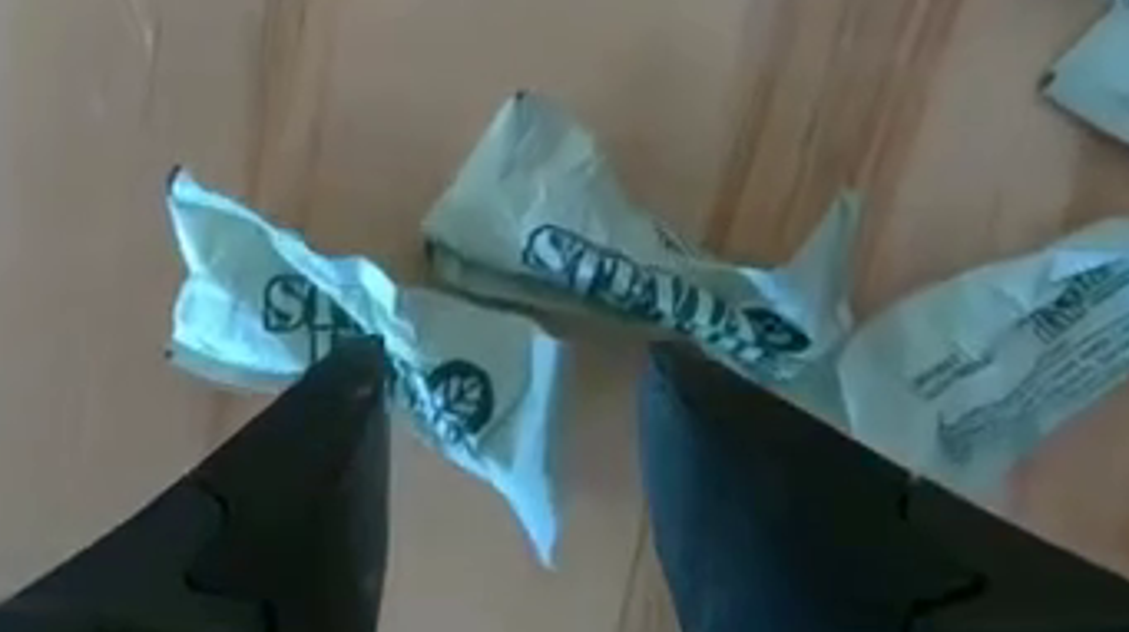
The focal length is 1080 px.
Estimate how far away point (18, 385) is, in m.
0.132
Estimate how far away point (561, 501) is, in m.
0.133
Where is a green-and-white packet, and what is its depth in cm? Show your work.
Location: (538, 236)
Endpoints: (459, 175), (849, 313)
Size in pixels = sqrt((849 - 459)^2 + (313 - 175)^2) = 414 px
Real size: about 4.9 cm
Distance = focal length * real size / size in pixels = 1080 * 4.9 / 414 = 12.8 cm
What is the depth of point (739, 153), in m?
0.128
